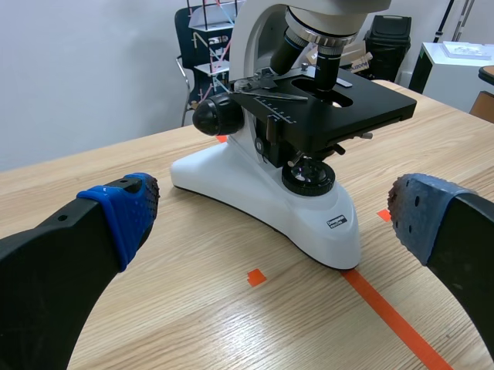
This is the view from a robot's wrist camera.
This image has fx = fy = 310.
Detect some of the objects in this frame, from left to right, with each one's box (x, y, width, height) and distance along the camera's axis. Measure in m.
- white microscope: [171, 0, 245, 270]; 0.275 m
- orange tape strip: [248, 269, 18, 18]; 0.354 m
- orange tape strip: [341, 270, 111, 100]; 0.286 m
- black trash bin: [364, 15, 47, 67]; 2.307 m
- orange tape strip: [377, 210, 14, 12]; 0.433 m
- clear plastic container: [442, 42, 50, 18]; 2.053 m

